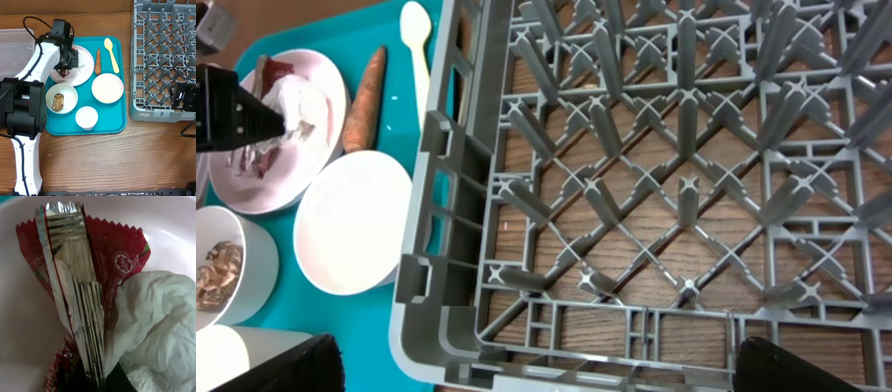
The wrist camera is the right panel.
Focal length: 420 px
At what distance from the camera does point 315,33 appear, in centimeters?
47.1 centimeters

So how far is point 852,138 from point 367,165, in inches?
13.9 inches

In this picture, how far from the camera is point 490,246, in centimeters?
32.9 centimeters

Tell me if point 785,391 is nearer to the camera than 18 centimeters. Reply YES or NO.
YES

